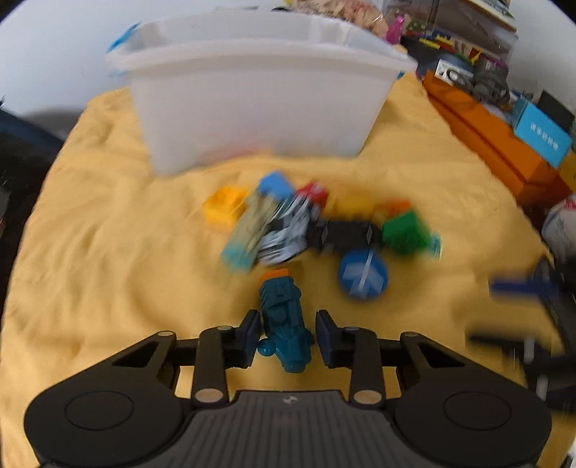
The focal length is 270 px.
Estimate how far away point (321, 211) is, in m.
0.216
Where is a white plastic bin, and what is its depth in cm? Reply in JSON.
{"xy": [259, 100], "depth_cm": 19.6}
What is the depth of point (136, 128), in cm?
26.4
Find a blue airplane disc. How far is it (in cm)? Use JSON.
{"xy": [363, 275], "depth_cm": 18.0}
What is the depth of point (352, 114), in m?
0.235
